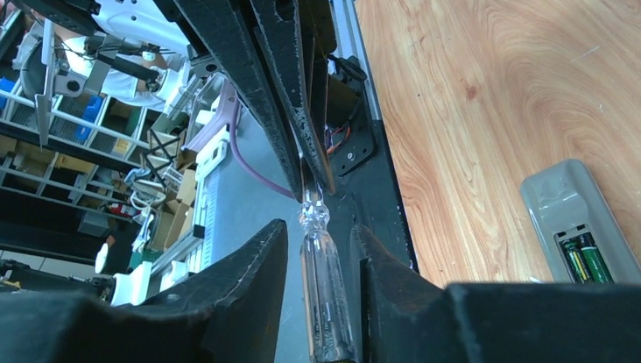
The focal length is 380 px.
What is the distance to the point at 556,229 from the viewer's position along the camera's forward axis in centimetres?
26.0

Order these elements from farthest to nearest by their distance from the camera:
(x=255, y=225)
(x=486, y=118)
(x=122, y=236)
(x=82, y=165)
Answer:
(x=82, y=165), (x=122, y=236), (x=255, y=225), (x=486, y=118)

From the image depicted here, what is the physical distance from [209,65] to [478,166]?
0.864 ft

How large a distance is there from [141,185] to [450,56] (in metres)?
3.335

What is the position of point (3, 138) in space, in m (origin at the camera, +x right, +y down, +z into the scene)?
(-3.489, -0.477, 4.209)

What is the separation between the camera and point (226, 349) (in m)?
0.064

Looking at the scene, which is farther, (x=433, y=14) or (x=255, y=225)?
(x=255, y=225)

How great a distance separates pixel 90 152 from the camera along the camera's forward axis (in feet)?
13.430

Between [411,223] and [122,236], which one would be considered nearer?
[411,223]

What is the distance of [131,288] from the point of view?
0.955 metres

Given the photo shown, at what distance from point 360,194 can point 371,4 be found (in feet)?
1.099

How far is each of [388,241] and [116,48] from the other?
0.694 metres

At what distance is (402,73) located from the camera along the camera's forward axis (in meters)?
0.491

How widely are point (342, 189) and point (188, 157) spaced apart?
2.966 meters

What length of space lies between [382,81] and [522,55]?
0.650 feet

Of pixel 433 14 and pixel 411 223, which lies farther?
pixel 433 14

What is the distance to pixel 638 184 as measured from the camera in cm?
24.9

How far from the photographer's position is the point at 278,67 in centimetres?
15.2

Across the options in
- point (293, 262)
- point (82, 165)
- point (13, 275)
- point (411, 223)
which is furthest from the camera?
point (82, 165)

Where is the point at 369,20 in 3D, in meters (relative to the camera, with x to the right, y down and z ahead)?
(0.079, -0.258, 0.601)

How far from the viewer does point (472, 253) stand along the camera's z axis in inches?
12.94

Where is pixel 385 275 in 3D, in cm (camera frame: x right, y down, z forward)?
(1.5, 2.2, 8.8)

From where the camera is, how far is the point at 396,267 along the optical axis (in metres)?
0.094
